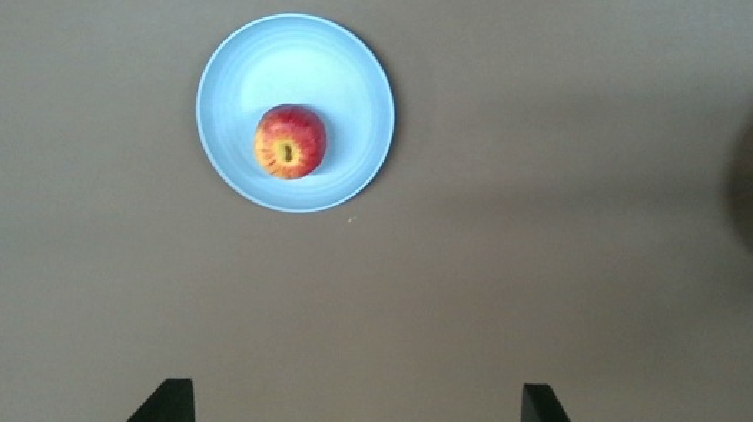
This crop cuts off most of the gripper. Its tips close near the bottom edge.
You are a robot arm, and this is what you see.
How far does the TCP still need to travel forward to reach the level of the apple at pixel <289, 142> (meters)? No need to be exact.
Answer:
0.37 meters
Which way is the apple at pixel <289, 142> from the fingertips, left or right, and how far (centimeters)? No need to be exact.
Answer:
left by 9 centimeters
